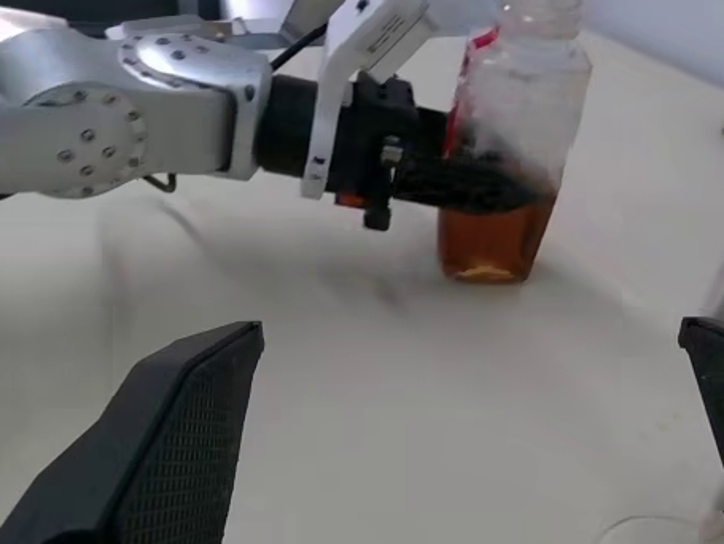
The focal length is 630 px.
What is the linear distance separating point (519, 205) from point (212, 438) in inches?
11.19

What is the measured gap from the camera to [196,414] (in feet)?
0.249

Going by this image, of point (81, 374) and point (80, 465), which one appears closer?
point (80, 465)

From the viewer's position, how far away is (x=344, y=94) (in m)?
0.310

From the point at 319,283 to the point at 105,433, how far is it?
29.2 centimetres

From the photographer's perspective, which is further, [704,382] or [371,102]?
[371,102]

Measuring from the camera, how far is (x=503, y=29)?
0.299 metres

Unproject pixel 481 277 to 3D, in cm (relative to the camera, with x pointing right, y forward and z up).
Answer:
(7.0, 36.5, -0.3)

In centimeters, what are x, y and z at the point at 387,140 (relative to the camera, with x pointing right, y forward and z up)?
(1.3, 31.7, 6.6)

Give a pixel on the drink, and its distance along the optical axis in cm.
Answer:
(492,237), 35.2 cm

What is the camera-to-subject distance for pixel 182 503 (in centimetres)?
7.1

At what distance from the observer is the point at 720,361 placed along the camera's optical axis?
0.090m

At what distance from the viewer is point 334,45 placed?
0.297m

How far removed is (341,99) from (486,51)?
0.073m

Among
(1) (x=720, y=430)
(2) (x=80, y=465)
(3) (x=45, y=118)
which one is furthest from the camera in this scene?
(3) (x=45, y=118)

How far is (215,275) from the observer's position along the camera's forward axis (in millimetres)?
364

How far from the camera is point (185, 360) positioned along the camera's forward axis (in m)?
0.081

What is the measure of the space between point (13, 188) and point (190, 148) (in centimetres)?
7.9
